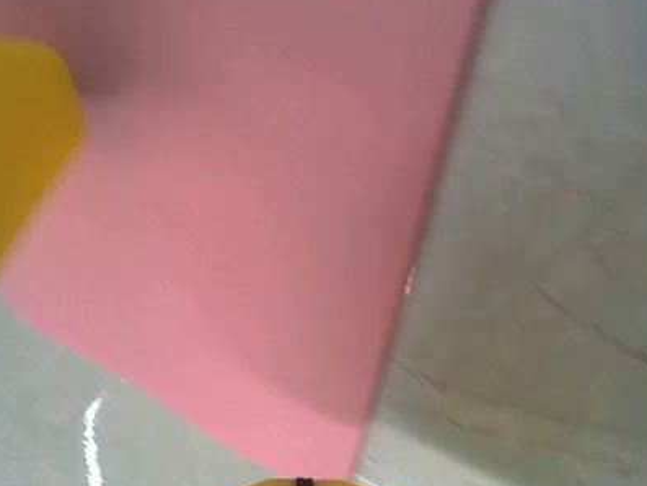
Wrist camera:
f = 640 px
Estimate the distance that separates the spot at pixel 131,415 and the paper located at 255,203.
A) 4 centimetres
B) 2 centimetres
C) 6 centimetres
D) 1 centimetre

C

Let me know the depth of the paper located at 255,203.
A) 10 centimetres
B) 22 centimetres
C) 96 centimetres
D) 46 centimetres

A

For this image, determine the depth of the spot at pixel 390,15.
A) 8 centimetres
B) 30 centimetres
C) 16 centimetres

A

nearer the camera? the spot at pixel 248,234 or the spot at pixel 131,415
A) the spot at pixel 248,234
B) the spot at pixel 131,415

A

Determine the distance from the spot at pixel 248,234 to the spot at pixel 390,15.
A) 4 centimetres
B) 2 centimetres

A

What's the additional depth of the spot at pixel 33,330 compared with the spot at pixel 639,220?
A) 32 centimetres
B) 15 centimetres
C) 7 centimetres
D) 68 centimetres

C

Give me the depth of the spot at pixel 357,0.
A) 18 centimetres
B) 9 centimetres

B

